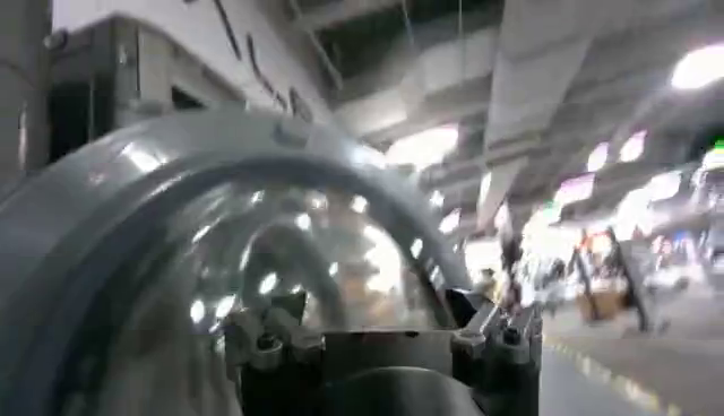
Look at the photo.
Given pixel (160,48) and pixel (430,53), return the one closer to the camera.
1. pixel (160,48)
2. pixel (430,53)

1. pixel (160,48)

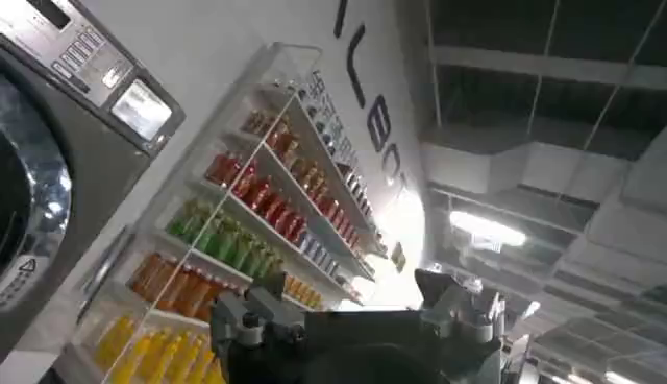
Given pixel (575,214) and pixel (134,298), return the one closer to the camera.
1. pixel (575,214)
2. pixel (134,298)

2. pixel (134,298)

